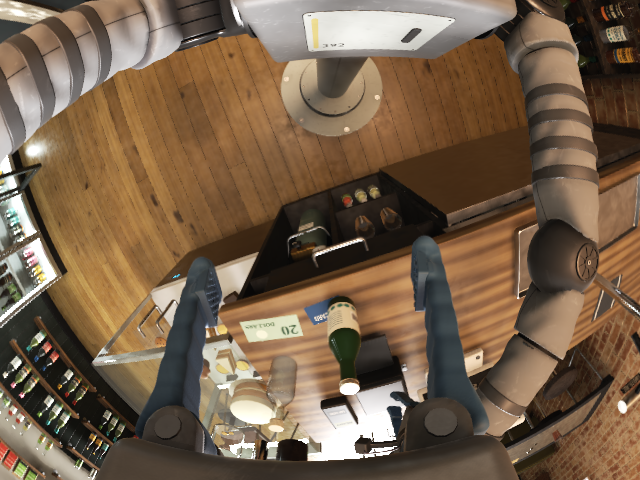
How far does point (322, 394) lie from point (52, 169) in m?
2.501

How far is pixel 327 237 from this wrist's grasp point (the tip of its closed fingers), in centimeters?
144.2

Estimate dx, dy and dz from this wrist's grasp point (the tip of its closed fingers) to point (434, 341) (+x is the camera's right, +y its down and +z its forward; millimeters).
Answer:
(47, 20, -82)

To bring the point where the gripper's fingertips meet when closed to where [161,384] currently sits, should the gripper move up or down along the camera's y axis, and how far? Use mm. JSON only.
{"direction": "down", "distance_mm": 33}

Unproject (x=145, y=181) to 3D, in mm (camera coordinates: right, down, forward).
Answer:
(-1129, -378, 1535)

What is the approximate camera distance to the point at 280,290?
61.6 cm

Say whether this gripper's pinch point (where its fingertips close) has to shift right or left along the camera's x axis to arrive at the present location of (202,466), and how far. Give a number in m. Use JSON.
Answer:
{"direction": "left", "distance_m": 0.021}

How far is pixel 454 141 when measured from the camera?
1.450 metres

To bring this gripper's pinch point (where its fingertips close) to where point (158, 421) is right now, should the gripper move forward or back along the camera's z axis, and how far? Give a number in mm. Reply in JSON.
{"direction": "back", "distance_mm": 115}

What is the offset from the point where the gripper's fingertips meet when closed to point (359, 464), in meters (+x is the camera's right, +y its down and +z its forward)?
(0.013, 0.027, -0.132)

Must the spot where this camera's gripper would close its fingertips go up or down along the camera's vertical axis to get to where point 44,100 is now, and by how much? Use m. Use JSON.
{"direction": "up", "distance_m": 0.125}

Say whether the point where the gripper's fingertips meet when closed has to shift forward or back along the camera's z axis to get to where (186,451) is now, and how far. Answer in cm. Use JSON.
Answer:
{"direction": "back", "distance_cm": 12.8}

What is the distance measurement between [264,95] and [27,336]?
10.067ft

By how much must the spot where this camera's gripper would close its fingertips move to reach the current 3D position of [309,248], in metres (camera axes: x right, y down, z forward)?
(-0.034, 0.013, 0.846)

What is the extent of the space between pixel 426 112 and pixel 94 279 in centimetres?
278.3

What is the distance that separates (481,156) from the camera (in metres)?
1.014

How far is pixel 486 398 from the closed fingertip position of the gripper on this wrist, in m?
0.274

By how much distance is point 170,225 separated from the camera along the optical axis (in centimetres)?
165.3

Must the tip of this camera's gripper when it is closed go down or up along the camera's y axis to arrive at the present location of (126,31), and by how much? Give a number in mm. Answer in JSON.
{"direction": "up", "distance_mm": 214}

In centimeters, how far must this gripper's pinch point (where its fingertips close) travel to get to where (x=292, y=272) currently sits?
53.9
